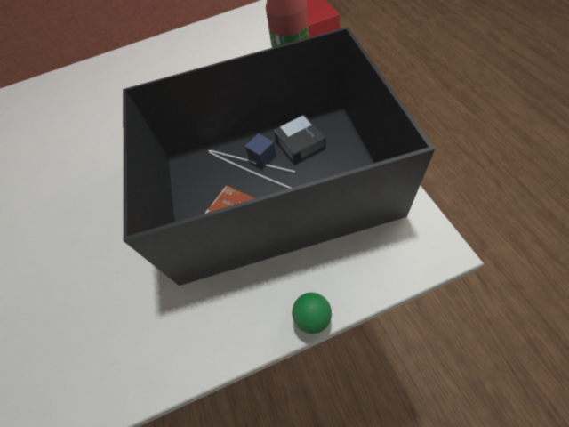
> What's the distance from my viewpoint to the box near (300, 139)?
~62.5 cm.
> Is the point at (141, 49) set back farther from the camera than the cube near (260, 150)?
Yes.
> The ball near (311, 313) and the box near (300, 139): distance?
~33.9 cm.
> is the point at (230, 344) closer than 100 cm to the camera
Yes.
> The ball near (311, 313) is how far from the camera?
~43.0 cm.
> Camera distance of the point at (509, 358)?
~122.0 cm.
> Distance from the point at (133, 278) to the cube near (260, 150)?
~31.8 cm.
